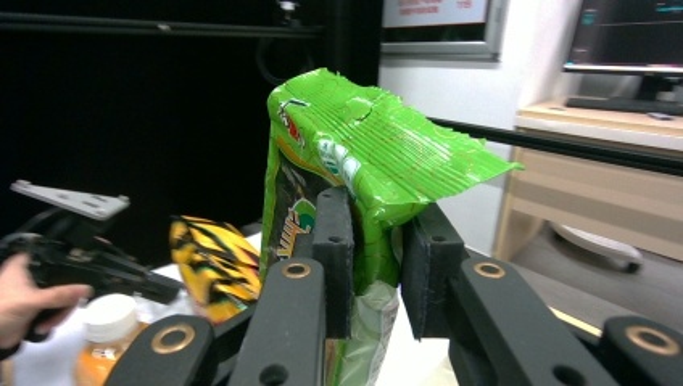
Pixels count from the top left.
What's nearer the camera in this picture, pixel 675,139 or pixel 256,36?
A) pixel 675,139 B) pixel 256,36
A
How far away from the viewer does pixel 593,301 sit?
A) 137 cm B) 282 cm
A
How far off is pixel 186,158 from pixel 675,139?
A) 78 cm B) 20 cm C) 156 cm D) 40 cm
C
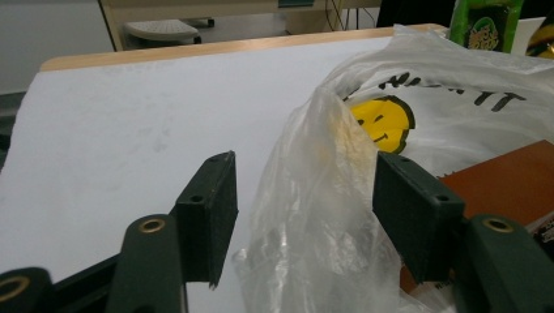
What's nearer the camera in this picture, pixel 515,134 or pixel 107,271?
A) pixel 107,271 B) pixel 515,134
A
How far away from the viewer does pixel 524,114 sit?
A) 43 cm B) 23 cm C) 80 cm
B
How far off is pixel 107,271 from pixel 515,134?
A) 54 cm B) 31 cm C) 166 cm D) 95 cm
B
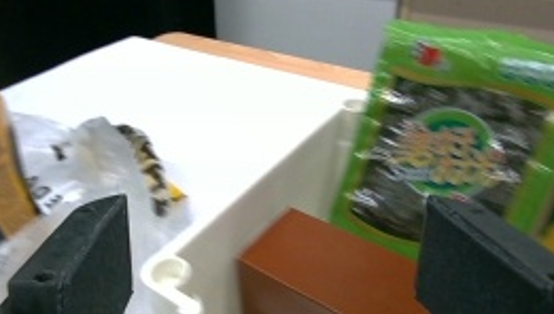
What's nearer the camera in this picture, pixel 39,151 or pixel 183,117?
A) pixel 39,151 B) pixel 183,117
A
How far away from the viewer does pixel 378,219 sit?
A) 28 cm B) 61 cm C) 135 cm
A
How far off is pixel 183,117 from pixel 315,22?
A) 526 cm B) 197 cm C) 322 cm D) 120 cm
D
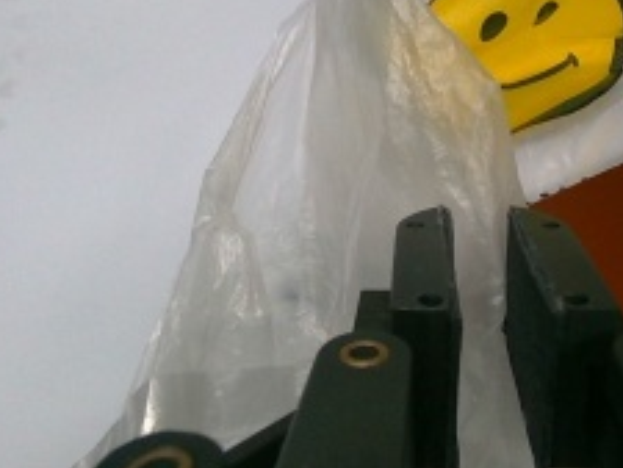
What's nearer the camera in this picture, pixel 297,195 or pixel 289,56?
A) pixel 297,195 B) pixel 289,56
A
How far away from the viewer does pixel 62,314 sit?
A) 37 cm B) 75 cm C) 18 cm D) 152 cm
C
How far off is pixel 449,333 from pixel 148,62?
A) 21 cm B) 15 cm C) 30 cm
A
